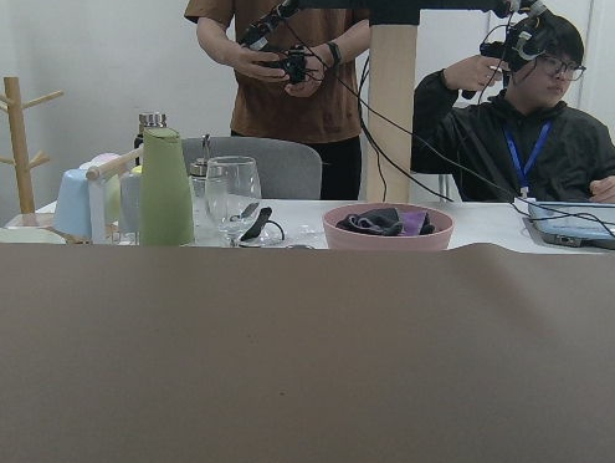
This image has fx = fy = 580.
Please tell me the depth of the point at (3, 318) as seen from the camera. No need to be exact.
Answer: I'd say 20 in.
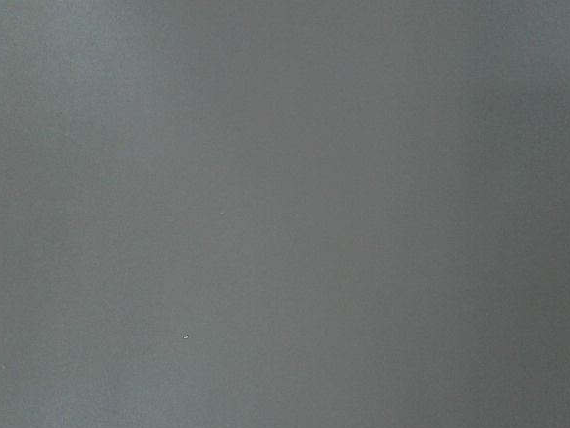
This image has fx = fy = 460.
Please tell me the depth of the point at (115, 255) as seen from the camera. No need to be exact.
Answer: I'd say 16 in.
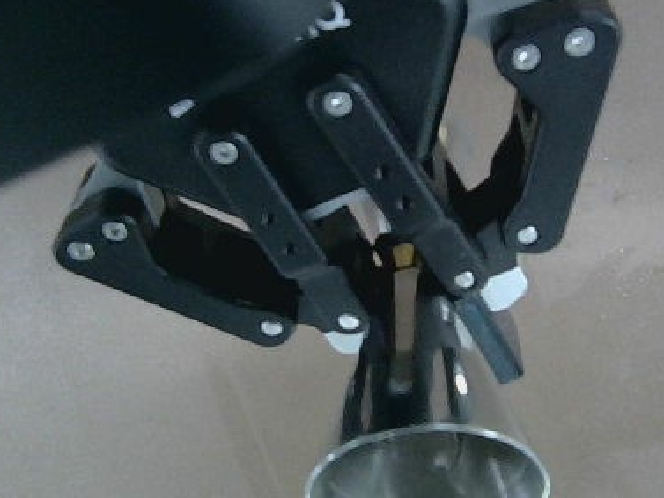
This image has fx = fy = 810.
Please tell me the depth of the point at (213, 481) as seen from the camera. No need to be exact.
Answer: I'd say 16 in.
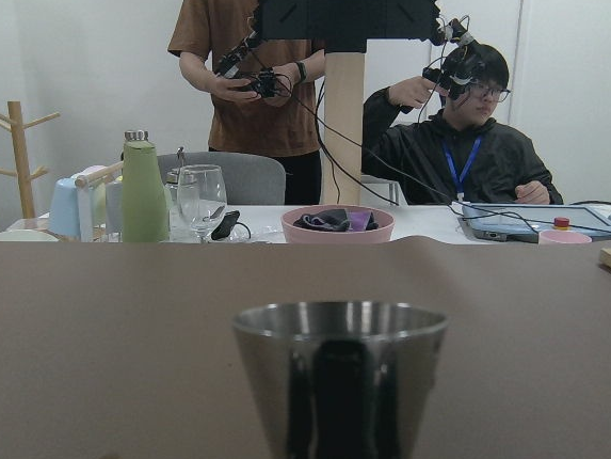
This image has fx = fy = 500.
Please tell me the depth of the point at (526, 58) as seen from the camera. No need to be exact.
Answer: I'd say 100 in.
